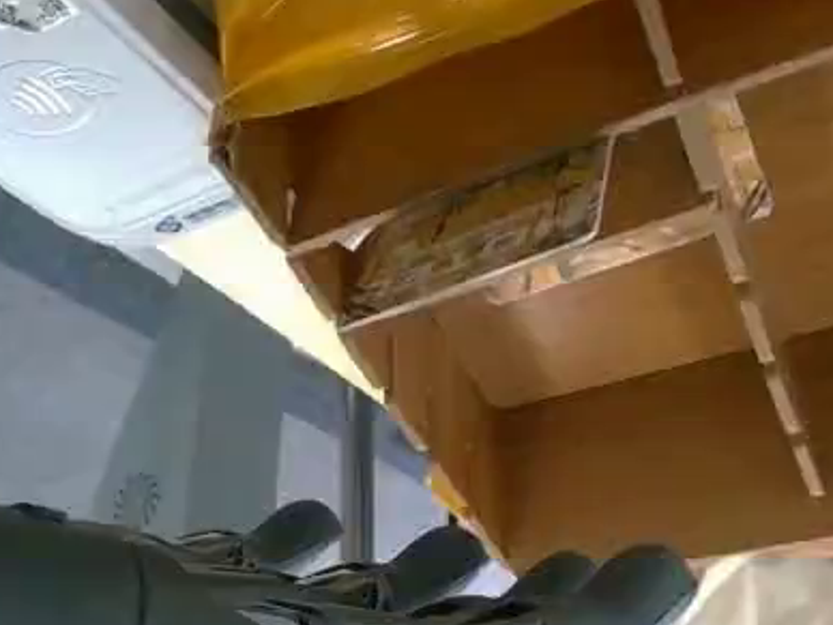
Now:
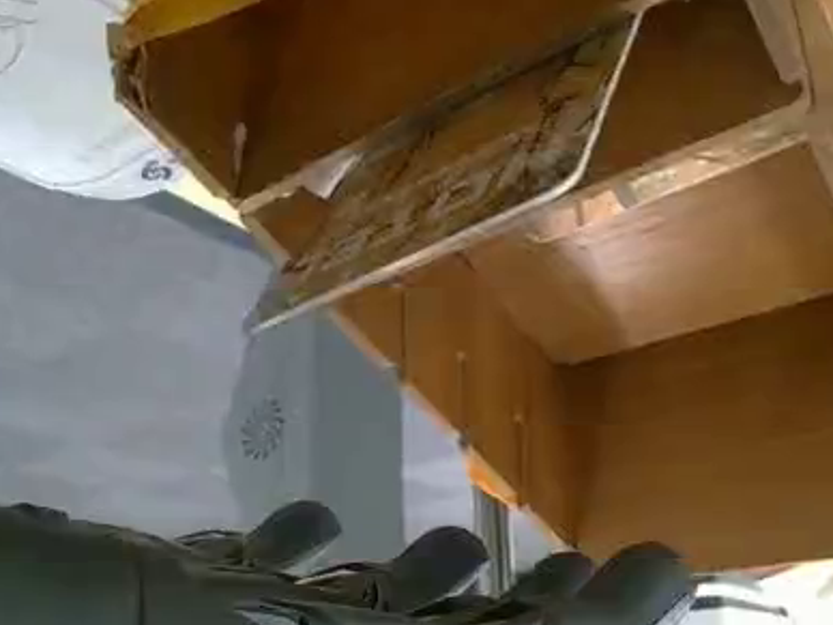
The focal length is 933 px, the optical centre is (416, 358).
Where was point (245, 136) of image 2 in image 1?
[295, 198]
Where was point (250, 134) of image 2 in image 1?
[298, 197]
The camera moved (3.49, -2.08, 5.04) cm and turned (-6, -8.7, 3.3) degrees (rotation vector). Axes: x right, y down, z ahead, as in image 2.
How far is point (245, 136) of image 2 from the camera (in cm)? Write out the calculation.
Same point in image 1: (295, 198)
Lens distortion: small
With the camera's turn undone = (295, 198) rotated by (6, 8.7, -3.3) degrees = (424, 100)
Parallax in x = 424 - 245 = 179 px
Pixels from centre = 424 - 416 = 8 px
Depth = (focal length · move right - pixels from centre · move ahead) / parallax = (933 · 3.49 - 8 · 5.04) / 179 = (3256.17 - 40.32) / 179 = 3215.85 / 179 = 18.0 cm
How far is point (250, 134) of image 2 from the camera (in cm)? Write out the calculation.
Same point in image 1: (298, 197)
Lens distortion: small
With the camera's turn undone = (298, 197) rotated by (6, 8.7, -3.3) degrees = (427, 99)
Parallax in x = 427 - 250 = 177 px
Pixels from centre = 427 - 416 = 11 px
Depth = (focal length · move right - pixels from centre · move ahead) / parallax = (933 · 3.49 - 11 · 5.04) / 177 = (3256.17 - 55.44) / 177 = 3200.73 / 177 = 18.1 cm
